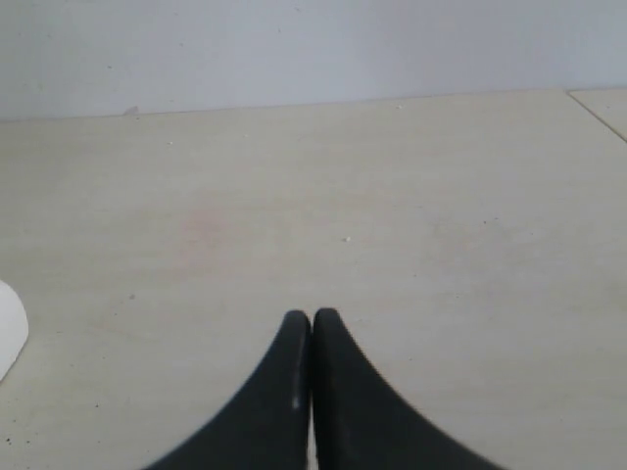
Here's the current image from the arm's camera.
the pale beige worktop at 392,196 further from lens than the point at 48,148
Write 1 for yes and 0 for no.
=> 0
Judging from the image, how far is the point at 156,349 from the point at 237,242?
=> About 12 cm.
